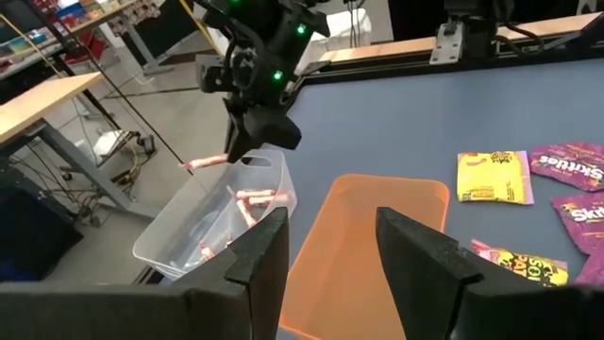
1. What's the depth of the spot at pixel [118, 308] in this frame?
3.4 cm
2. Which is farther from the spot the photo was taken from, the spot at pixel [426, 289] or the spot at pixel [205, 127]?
the spot at pixel [205, 127]
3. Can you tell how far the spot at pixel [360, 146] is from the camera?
50.4 cm
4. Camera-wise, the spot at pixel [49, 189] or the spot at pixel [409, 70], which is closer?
the spot at pixel [409, 70]
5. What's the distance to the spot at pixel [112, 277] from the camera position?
177.2 cm
